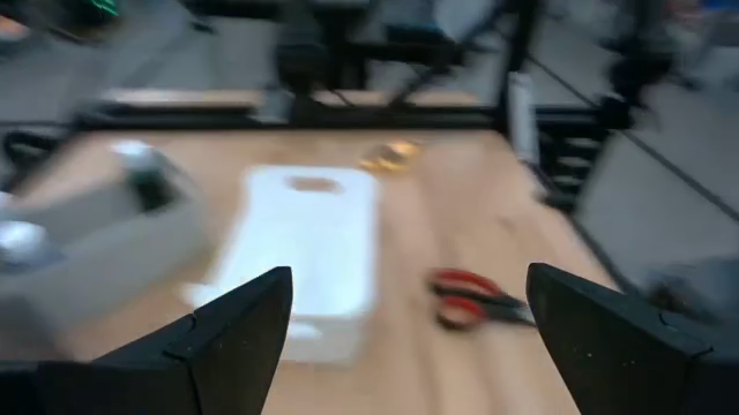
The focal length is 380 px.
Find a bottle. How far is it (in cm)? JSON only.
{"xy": [144, 166], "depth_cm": 40.3}
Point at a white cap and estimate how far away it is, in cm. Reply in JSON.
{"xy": [24, 236], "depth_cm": 29.0}
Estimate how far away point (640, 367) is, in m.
0.067
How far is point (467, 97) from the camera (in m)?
0.781
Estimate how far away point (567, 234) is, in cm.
47.2
